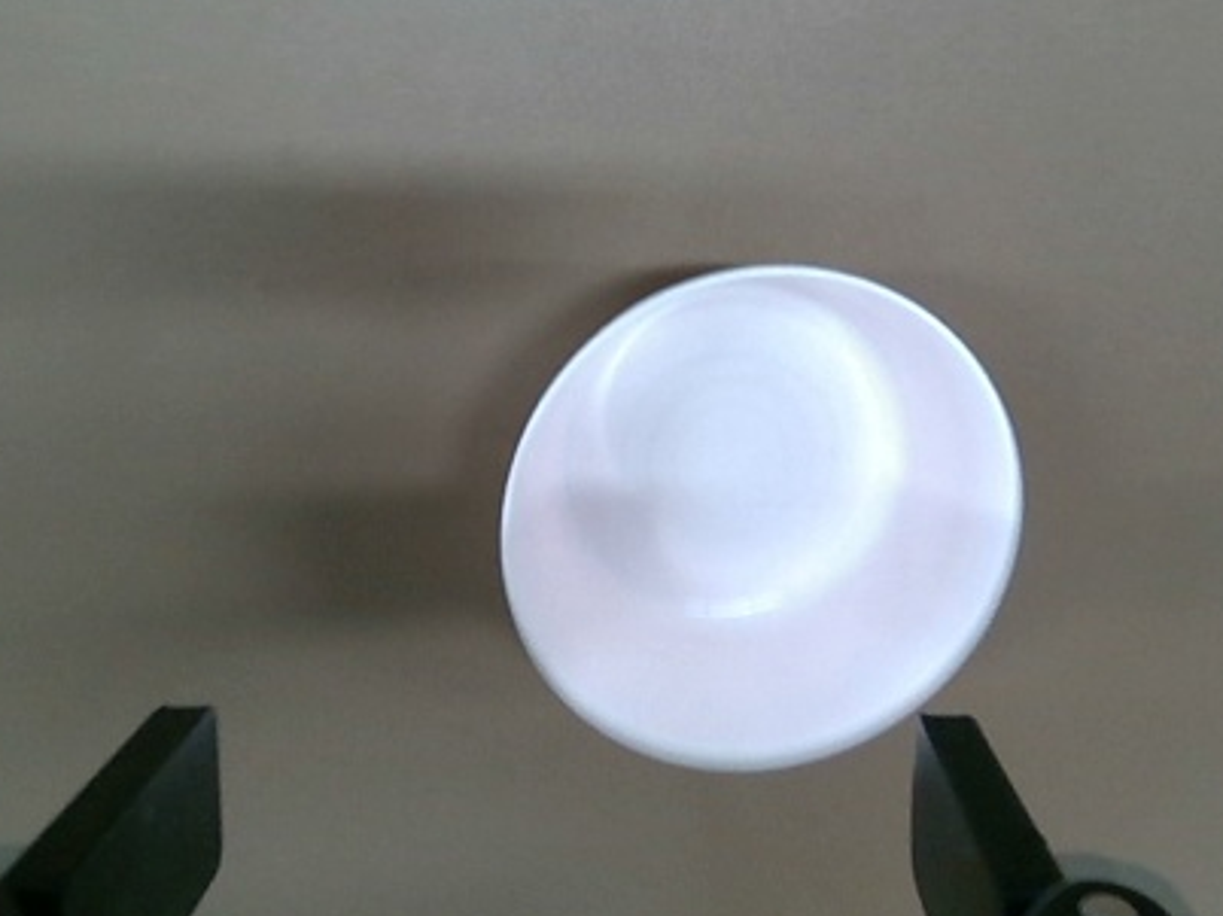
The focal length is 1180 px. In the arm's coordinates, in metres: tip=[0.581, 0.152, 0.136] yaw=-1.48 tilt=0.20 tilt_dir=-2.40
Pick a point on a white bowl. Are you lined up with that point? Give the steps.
White bowl: at (762, 512)
Spot straight below the gripper: (537, 400)
Error right in the image ~ 0.057 m
Error up in the image ~ -0.033 m
Image right, in the arm's axes = (cos(yaw), sin(yaw)) = (cos(-1.48), sin(-1.48)) = (0.091, -0.996)
Image up, in the arm's axes = (-sin(yaw), cos(yaw)) = (0.996, 0.091)
Move = error right * image right + error up * image up = 0.057 * (0.091, -0.996) + (-0.033) * (0.996, 0.091) = (-0.028, -0.060) m
New position = tip + move = (0.581, 0.152) + (-0.028, -0.060) = (0.553, 0.092) m
Distance to move = sqrt((-0.028)**2 + (-0.060)**2) = 0.066 m
Lined up (within 0.02 m)? 0.066 >= 0.02, so no
